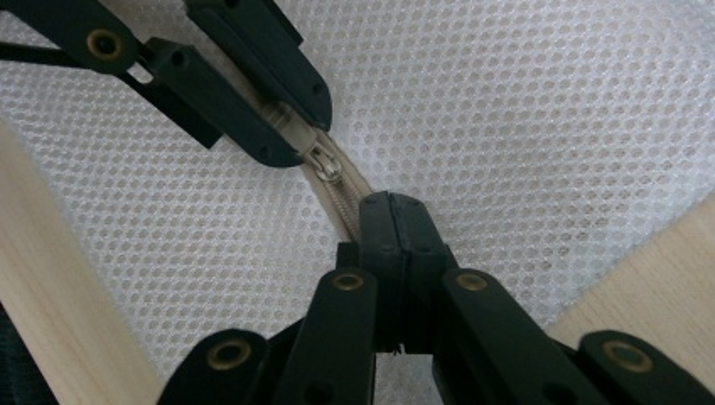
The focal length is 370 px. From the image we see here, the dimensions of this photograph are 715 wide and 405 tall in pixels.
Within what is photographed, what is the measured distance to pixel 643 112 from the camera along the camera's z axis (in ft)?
0.36

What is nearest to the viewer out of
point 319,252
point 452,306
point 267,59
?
point 452,306

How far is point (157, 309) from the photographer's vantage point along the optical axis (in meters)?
0.12

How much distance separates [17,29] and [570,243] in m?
0.20

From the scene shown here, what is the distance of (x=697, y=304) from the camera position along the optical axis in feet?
0.34

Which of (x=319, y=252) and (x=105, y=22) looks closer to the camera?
(x=105, y=22)

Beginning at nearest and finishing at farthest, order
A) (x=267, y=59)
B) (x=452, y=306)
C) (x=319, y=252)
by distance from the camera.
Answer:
(x=452, y=306)
(x=267, y=59)
(x=319, y=252)

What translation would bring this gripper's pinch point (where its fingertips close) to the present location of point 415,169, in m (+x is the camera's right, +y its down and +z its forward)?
(0.010, -0.017, 0.003)

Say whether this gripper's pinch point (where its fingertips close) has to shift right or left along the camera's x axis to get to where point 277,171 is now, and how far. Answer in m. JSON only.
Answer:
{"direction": "left", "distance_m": 0.034}

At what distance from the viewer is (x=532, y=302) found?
10.8 centimetres

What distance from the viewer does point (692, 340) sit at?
0.10 m

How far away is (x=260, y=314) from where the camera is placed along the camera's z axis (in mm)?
110

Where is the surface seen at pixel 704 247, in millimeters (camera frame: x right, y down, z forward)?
(100, 13, 105)

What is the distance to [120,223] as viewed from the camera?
0.402 feet

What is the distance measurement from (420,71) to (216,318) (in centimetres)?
10.2

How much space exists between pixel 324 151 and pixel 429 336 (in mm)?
65

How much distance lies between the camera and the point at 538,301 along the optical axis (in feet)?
0.35

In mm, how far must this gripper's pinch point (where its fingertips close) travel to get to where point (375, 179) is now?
14

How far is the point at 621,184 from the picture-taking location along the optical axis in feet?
0.36

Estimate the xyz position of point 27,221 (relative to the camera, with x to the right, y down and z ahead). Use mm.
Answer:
(-113, 7, 125)

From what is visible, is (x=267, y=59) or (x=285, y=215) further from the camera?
(x=285, y=215)

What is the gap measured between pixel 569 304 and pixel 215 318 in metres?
0.11

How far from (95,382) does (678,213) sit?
0.19 m

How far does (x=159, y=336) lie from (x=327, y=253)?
62 millimetres

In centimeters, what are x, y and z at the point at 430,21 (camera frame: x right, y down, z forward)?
(2.4, -5.9, 11.9)

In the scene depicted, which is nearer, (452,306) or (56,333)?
(452,306)

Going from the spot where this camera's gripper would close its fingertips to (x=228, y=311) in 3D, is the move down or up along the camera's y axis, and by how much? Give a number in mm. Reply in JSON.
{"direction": "down", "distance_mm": 27}
